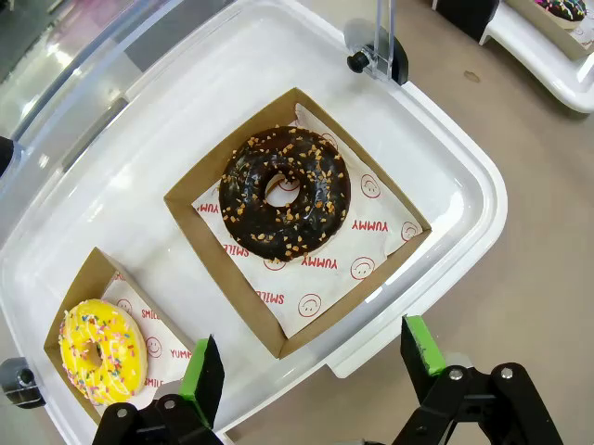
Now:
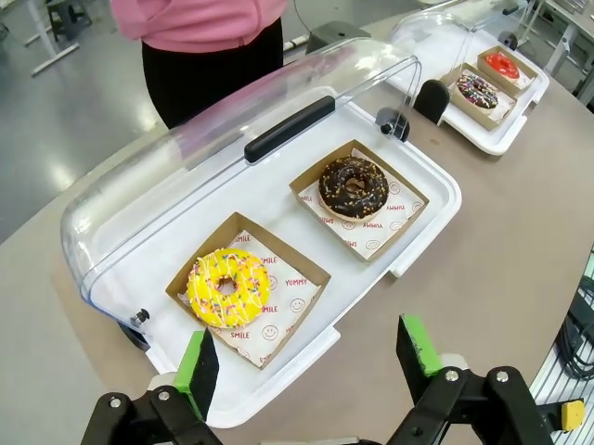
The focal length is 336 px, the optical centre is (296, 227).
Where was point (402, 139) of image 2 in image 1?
[395, 80]
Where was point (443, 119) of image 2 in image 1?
[489, 34]
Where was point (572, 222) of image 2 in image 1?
out of view
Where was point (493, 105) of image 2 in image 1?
[579, 15]
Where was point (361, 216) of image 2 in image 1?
[284, 259]
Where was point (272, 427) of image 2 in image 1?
out of view
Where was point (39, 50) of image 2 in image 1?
out of view
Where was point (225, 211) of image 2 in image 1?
[105, 230]
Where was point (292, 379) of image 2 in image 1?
out of view
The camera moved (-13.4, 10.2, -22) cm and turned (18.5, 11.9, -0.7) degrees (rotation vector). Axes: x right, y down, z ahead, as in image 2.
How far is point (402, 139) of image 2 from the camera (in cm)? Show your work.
Match in image 1: (395, 80)
Lens distortion: too large to triangulate
Depth by eye ≈ 47.3 cm
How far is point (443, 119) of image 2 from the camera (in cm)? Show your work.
Match in image 1: (489, 34)
Lens distortion: too large to triangulate
Depth by eye ≈ 51.8 cm
